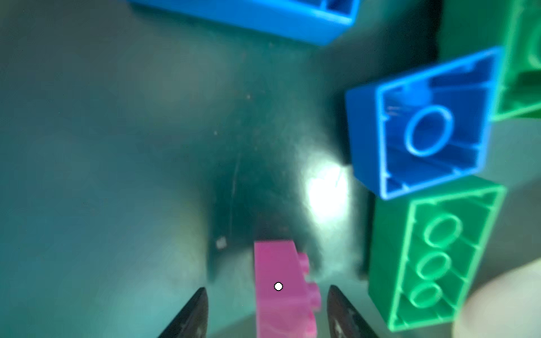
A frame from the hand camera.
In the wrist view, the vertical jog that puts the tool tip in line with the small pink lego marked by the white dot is 0.9 inches up.
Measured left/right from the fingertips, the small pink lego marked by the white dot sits 0.2 inches right.
